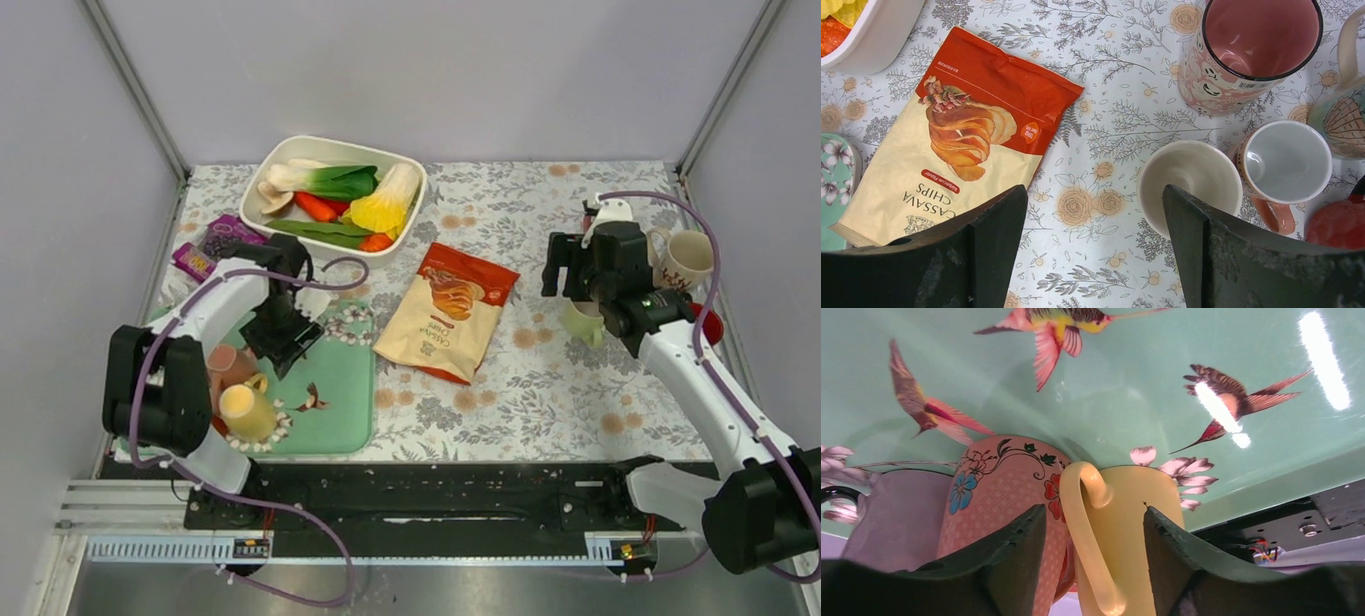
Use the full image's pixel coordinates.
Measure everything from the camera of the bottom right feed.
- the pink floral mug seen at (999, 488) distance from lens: 6.4 inches.
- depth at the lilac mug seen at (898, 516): 7.7 inches.
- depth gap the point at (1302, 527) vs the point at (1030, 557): 7.0 inches.
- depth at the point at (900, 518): 7.6 inches.
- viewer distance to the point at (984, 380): 6.0 inches.
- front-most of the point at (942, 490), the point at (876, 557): The point at (876, 557).
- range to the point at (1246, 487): 9.0 inches.
